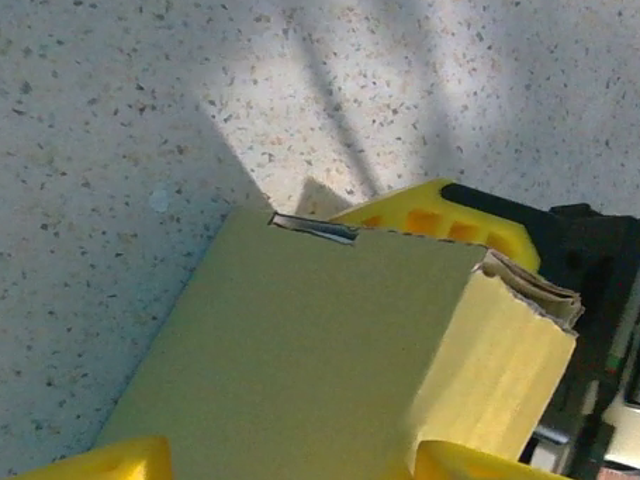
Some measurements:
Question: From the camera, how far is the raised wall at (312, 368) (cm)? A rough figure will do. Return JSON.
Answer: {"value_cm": 12}

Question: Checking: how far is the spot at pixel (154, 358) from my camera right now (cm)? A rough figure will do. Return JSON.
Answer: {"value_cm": 19}

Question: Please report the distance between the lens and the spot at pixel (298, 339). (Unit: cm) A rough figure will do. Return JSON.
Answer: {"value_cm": 13}

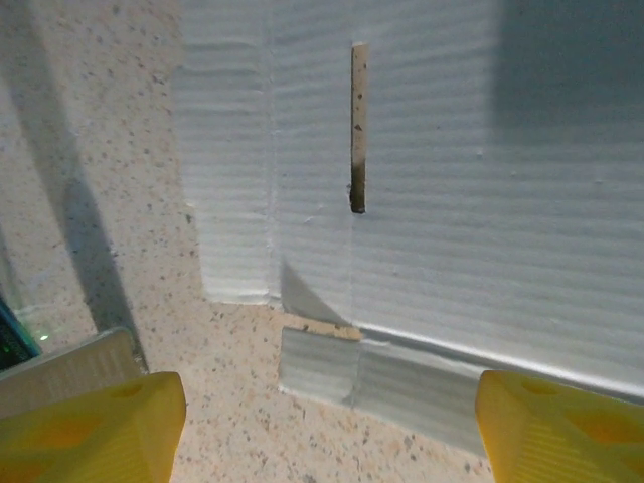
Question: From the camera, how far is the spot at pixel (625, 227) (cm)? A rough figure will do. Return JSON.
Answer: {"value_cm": 9}

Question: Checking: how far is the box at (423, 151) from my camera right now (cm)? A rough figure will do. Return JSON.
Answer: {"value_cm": 11}

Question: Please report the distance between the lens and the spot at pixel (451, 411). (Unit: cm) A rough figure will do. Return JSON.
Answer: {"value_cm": 13}

